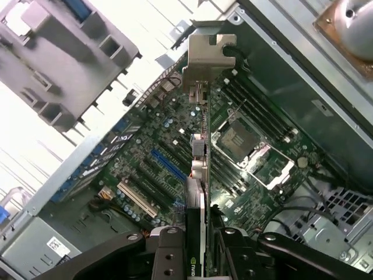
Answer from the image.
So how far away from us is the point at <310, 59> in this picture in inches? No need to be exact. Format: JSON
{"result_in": 17}

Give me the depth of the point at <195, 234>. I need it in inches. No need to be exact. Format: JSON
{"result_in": 5}

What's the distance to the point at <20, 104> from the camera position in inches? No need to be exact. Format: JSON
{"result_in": 16}

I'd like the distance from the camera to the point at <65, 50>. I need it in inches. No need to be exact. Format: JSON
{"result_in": 14}

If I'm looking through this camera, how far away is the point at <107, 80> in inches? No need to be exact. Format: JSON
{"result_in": 16}

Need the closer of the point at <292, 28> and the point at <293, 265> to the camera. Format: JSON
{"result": "point at <293, 265>"}

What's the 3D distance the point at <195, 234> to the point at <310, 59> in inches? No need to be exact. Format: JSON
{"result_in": 17}

